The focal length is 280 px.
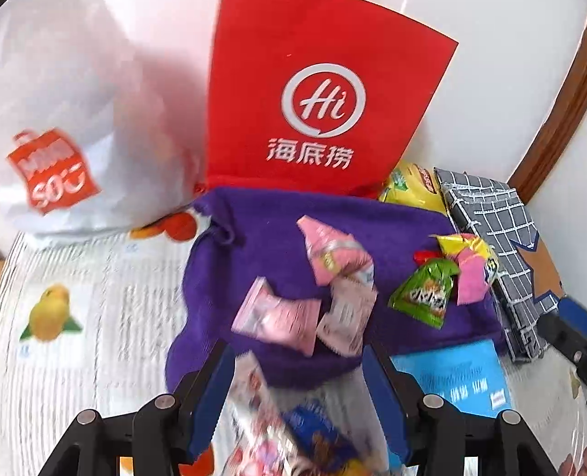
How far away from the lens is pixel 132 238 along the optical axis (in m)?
0.29

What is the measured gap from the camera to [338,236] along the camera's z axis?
0.856 ft

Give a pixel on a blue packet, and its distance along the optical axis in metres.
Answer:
(459, 378), 0.183 metres

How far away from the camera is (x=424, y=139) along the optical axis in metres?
0.45

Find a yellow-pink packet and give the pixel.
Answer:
(470, 264)

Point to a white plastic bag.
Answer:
(52,109)

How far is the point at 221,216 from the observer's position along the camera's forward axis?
290 millimetres

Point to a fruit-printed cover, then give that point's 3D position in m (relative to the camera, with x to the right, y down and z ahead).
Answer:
(74, 323), at (-0.214, 0.074, 0.202)

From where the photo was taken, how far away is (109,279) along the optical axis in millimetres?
244

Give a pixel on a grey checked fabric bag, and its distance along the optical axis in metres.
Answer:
[495,242], 0.392 metres

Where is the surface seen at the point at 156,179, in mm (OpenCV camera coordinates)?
(-142, -65, 265)

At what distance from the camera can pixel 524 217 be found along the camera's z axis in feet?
1.37

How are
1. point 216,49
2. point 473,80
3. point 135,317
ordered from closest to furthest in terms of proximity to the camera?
point 216,49 → point 135,317 → point 473,80

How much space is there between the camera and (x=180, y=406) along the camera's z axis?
6.7cm

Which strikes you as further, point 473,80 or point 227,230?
point 473,80

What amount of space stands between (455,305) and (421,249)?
9.0 centimetres

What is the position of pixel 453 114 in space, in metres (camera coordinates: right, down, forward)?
(0.283, -0.233, 0.414)

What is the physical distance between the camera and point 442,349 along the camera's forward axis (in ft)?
0.67

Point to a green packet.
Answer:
[427,291]

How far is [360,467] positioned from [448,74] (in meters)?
0.53

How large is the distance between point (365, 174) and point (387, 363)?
0.28m

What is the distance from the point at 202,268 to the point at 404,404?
203mm

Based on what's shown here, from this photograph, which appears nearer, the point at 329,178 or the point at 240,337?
the point at 240,337
